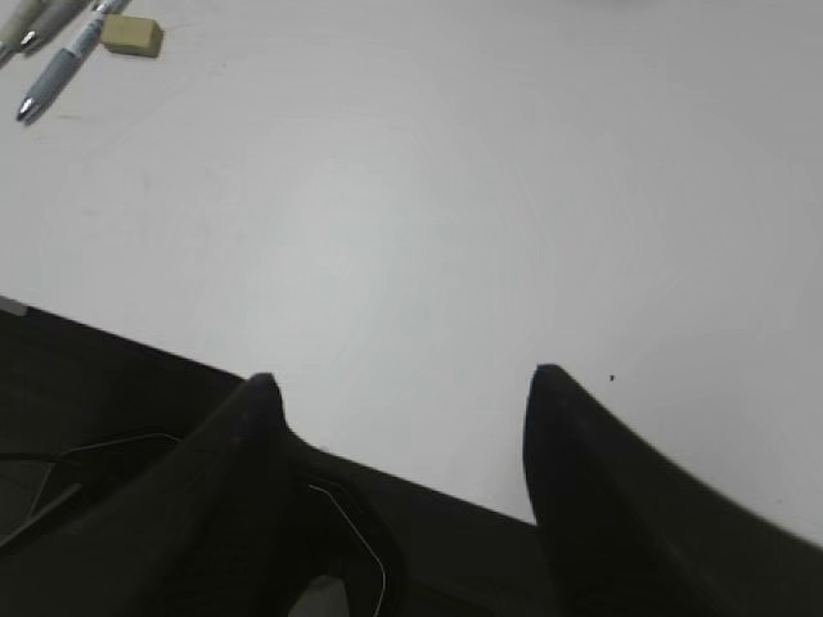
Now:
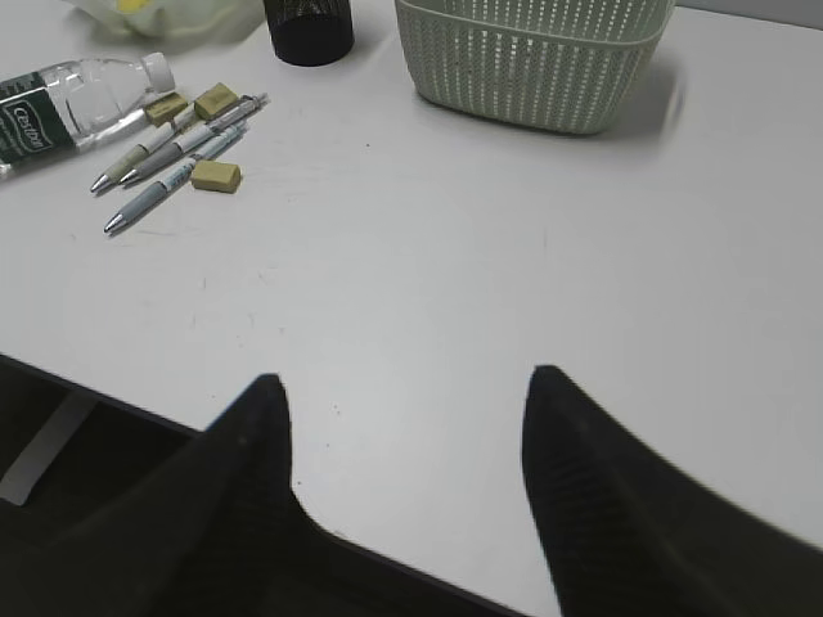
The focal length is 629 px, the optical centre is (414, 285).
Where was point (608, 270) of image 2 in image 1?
[591, 145]
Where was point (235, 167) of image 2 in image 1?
[152, 23]
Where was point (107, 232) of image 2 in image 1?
[21, 120]
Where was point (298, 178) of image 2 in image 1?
[231, 30]
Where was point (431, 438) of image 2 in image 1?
[404, 351]
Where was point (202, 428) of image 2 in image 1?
[173, 351]
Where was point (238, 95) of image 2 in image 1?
out of view
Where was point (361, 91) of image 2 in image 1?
out of view
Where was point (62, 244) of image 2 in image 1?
out of view
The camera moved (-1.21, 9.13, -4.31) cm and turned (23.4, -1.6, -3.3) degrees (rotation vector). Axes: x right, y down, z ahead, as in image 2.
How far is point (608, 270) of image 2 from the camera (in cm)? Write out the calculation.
Same point in image 1: (591, 145)
Lens distortion: small
Without the rotation = (591, 145) rotated by (-23.4, 1.6, 3.3) degrees = (610, 416)
Parallax in y = 416 - 270 = 146 px
Pixels from centre = 416 - 285 = 131 px
Depth = (focal length * move down - pixels from centre * move ahead) / parallax = (629 * 9.13 - 131 * (-4.31)) / 146 = (5742.77 - (-564.61)) / 146 = 6307.38 / 146 = 43.2 cm
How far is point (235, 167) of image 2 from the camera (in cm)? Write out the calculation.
Same point in image 1: (152, 23)
Lens distortion: small
Without the rotation = (152, 23) rotated by (-23.4, 1.6, 3.3) degrees = (200, 282)
Parallax in y = 282 - 167 = 115 px
Pixels from centre = 282 - 285 = -3 px
Depth = (focal length * move down - pixels from centre * move ahead) / parallax = (629 * 9.13 - (-3) * (-4.31)) / 115 = (5742.77 - 12.93) / 115 = 5729.84 / 115 = 49.8 cm
